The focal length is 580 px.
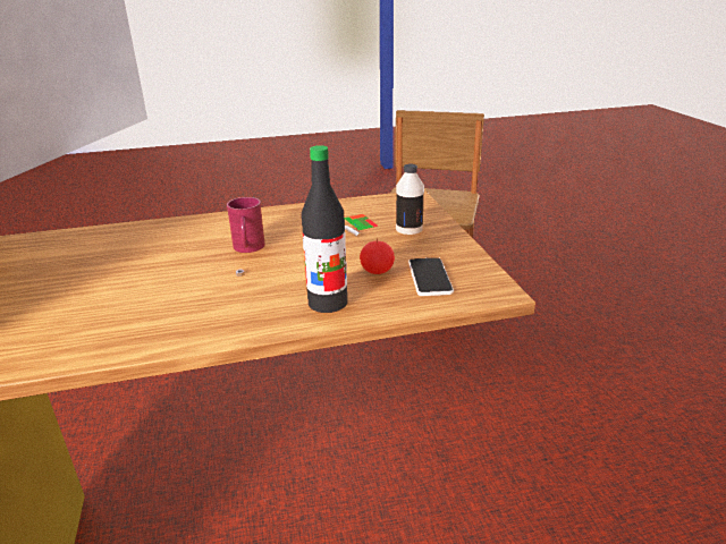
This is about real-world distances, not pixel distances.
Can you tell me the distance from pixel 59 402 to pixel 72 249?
119.4 centimetres

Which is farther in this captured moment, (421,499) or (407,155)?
(407,155)

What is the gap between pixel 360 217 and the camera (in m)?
1.458

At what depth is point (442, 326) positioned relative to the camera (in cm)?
106.2

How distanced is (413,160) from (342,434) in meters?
1.435

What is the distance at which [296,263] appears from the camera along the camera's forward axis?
1.244 m

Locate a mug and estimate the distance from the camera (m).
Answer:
[246,224], 1.263 m

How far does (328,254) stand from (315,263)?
0.030m

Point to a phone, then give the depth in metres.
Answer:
(430, 277), 1.163 metres

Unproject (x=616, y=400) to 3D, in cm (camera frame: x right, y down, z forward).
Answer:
(96.6, 49.0, 219.2)

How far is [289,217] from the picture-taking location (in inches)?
57.85

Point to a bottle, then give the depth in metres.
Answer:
(410, 202), 1.324 metres

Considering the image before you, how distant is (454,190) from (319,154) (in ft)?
6.675

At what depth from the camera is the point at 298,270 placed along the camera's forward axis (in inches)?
47.91

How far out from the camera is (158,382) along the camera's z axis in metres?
2.342

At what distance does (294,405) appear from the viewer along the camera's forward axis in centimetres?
220.7

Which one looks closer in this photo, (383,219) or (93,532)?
(383,219)

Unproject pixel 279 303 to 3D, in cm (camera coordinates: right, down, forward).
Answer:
(-16.0, 6.0, 110.2)

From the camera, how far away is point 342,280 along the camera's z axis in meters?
1.052

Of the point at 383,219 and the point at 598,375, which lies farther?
the point at 598,375
